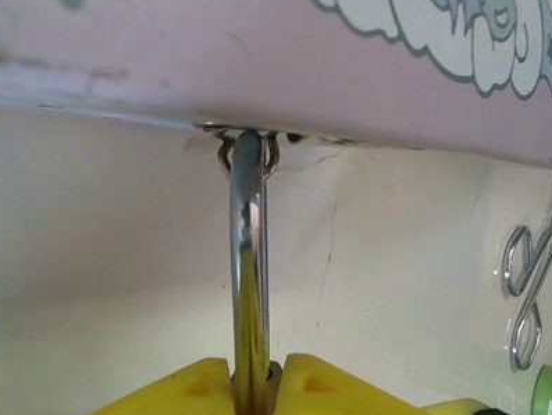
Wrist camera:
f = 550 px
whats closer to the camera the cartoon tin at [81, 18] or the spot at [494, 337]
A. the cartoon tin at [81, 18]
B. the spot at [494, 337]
A
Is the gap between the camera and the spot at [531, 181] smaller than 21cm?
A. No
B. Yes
A
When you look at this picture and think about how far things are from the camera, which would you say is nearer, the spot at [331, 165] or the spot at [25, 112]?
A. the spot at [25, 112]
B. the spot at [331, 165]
A
